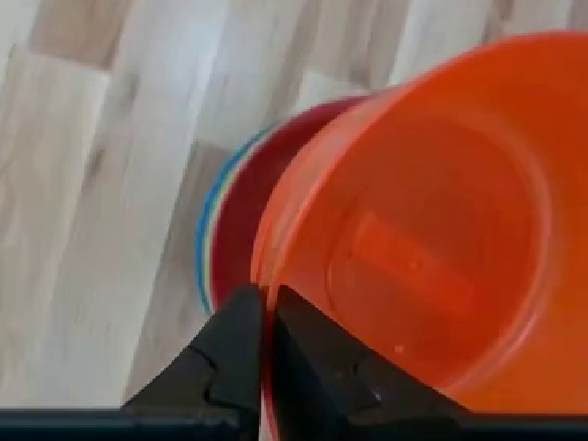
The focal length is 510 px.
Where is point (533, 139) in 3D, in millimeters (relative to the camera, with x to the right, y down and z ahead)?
(63, -22, 146)

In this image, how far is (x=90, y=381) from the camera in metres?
0.236

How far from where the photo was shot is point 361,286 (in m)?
0.147

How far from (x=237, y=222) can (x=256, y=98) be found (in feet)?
0.314

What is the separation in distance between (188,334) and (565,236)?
0.544ft

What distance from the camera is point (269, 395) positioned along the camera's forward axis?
0.092 m

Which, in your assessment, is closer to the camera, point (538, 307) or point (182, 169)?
point (538, 307)

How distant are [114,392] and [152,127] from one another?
0.129m

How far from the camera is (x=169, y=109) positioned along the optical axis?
234 mm

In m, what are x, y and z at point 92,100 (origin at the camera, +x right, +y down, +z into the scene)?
(-0.091, -0.055, 0.222)

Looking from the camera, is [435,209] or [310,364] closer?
[310,364]

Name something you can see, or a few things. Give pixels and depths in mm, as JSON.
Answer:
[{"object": "bowl", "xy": [411, 288], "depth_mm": 153}]

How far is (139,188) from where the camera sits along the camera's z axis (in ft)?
0.764

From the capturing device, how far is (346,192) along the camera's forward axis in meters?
0.139

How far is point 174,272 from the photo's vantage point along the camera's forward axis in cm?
24.2

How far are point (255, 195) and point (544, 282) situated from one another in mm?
91

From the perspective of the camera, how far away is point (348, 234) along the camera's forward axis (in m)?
0.143

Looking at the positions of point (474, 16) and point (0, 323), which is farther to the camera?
point (474, 16)
